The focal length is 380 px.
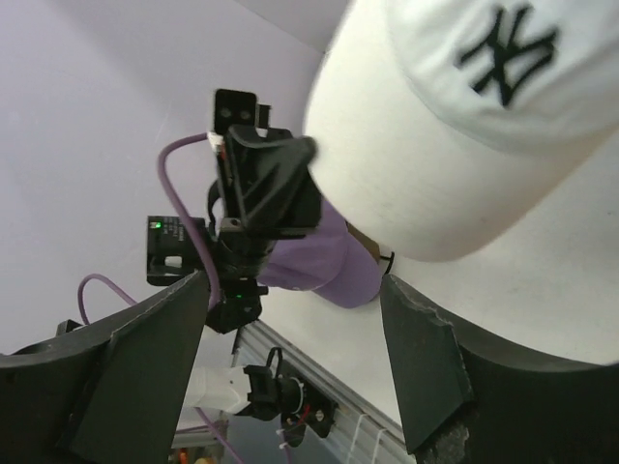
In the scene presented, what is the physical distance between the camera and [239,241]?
1.104 ft

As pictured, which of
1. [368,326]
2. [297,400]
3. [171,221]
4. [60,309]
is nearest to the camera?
[171,221]

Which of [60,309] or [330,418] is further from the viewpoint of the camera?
[60,309]

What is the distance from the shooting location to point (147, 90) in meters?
0.80

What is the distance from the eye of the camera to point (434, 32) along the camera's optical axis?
0.560 feet

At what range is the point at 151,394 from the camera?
0.314ft

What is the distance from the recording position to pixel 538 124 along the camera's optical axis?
6.94 inches

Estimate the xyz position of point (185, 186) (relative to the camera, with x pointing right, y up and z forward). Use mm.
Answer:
(-290, 120, 880)

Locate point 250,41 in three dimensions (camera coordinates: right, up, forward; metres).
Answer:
(-0.142, 0.474, 0.906)

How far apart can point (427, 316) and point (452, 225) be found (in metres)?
0.13

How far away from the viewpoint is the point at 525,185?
205 mm

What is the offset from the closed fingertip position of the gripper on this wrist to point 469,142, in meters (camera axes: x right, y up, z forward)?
(0.087, 0.065, 0.040)

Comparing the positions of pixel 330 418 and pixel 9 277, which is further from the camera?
pixel 9 277

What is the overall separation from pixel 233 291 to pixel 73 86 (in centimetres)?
62.3

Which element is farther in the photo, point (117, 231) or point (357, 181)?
point (117, 231)

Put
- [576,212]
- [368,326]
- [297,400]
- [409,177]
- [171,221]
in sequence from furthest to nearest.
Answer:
[297,400]
[368,326]
[576,212]
[171,221]
[409,177]

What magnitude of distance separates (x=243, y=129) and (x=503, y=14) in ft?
0.69

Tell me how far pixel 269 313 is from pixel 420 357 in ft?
2.80

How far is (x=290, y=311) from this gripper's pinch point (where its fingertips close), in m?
0.72

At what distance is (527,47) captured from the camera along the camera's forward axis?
0.16 meters

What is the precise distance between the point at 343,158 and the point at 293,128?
0.83m

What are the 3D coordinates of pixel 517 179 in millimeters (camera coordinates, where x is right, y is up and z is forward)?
(111, 31, 201)

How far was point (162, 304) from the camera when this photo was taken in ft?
0.34

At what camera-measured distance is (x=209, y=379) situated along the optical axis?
0.59 m

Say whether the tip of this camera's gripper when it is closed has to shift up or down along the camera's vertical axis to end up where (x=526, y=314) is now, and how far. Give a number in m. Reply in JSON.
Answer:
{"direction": "down", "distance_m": 0.075}

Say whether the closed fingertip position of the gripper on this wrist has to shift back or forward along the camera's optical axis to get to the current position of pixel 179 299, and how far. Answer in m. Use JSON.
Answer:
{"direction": "back", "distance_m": 0.033}

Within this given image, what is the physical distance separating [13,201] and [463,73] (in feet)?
2.74
